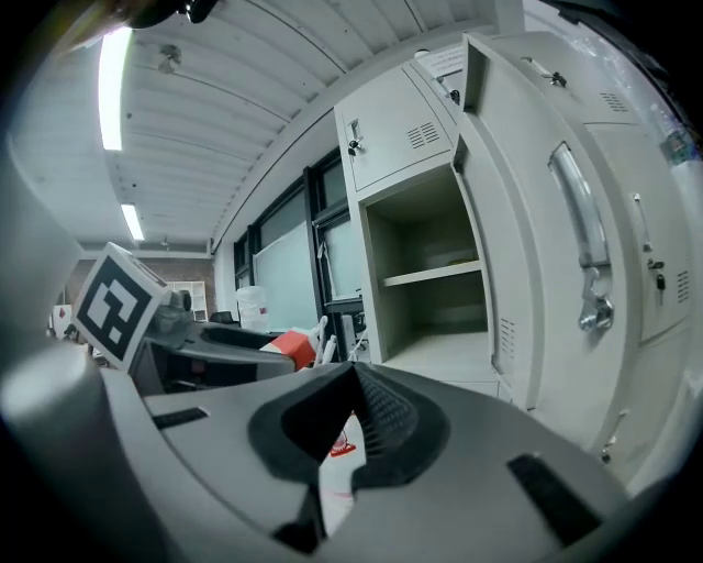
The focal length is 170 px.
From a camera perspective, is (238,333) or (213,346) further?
(238,333)

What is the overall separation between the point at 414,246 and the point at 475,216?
486 millimetres

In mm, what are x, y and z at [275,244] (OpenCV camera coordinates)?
(-1125, -529, 2230)

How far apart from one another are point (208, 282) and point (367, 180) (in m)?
4.87

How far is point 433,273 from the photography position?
362 millimetres

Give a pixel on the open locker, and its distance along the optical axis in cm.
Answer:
(430, 275), 36.7 cm

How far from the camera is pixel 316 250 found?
61.69 inches

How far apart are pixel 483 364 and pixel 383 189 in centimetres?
45.7

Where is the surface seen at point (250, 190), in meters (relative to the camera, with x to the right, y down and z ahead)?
(-1.435, -1.271, 1.942)

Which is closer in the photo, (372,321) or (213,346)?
(213,346)

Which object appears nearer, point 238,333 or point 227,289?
point 238,333

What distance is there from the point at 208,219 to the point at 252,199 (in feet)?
5.07

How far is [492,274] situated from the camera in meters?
0.25

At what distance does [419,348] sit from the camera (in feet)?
1.47

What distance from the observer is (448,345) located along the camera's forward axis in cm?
41.5

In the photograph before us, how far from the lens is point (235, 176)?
6.152ft

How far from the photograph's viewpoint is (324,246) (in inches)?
62.01

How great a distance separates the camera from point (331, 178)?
169.9cm
